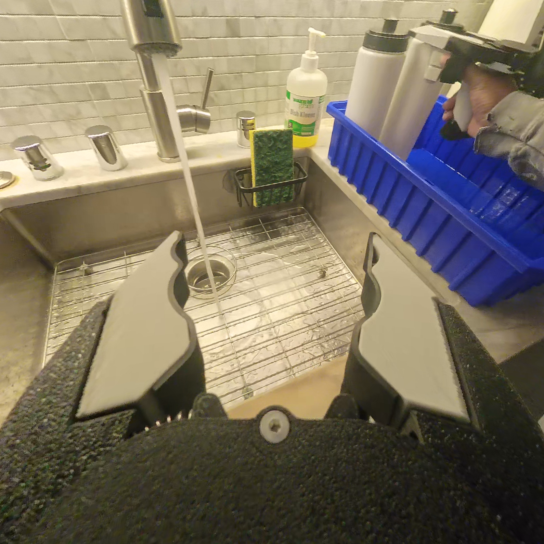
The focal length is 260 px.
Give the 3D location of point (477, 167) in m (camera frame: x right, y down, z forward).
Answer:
(0.400, -0.204, 0.486)

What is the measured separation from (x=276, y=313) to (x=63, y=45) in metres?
0.56

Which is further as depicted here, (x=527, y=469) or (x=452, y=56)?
(x=452, y=56)

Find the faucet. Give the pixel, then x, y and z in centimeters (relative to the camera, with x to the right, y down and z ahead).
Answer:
[149,15], at (-9.6, -20.3, 19.9)

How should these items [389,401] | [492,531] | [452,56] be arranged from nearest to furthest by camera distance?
1. [492,531]
2. [389,401]
3. [452,56]

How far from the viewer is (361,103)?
417mm

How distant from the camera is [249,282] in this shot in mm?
552

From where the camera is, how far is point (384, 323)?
8.0 cm

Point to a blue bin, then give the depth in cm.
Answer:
(440, 234), 33.5 cm

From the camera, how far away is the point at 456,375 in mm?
66

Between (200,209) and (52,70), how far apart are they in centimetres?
31.6

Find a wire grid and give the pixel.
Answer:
[288, 302]

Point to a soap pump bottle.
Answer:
(306, 96)

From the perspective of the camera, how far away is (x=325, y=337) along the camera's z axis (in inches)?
19.07

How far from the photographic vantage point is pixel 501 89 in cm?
33.1

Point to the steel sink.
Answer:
(102, 217)

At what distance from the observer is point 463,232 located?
0.30 meters

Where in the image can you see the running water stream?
(190, 183)

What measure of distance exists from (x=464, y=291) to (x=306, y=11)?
22.45 inches

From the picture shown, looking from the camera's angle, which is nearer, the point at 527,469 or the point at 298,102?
the point at 527,469

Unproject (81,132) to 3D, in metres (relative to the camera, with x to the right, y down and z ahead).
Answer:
(-0.358, -0.264, 0.493)

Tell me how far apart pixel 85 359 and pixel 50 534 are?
3.7 centimetres

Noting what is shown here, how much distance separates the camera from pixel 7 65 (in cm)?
39.5
